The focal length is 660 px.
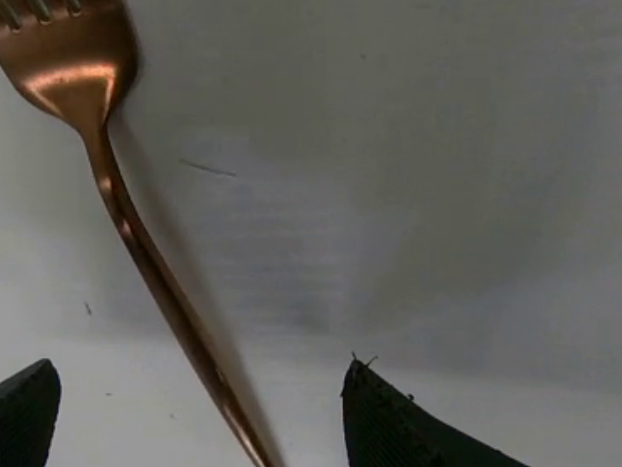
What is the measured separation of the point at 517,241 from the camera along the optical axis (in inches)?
5.35

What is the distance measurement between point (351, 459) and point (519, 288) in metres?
0.050

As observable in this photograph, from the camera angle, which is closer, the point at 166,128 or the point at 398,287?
the point at 166,128

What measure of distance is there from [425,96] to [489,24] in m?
0.015

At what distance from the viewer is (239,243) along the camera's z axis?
0.142m

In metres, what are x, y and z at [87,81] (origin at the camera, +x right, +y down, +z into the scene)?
(-0.039, -0.027, 0.115)

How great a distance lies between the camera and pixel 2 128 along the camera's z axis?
4.97 inches

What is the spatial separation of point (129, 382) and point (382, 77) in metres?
0.112

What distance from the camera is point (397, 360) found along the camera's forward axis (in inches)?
6.40

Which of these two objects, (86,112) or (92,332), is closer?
(86,112)

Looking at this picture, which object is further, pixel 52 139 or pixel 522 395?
pixel 522 395

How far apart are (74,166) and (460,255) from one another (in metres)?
0.081

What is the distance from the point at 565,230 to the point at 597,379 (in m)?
0.048

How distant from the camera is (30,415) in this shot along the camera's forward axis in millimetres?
118

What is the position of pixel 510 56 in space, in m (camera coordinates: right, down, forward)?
(0.031, -0.028, 0.111)

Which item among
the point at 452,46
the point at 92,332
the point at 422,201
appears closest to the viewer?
the point at 452,46

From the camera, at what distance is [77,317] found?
0.533 feet

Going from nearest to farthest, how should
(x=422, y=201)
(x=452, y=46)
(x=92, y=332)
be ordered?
(x=452, y=46)
(x=422, y=201)
(x=92, y=332)

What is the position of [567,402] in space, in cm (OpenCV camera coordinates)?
(6.3, 4.2, 16.7)

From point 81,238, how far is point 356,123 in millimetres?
67

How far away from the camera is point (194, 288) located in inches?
5.98

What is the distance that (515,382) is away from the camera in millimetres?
164

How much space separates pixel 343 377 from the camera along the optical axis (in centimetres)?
16.9
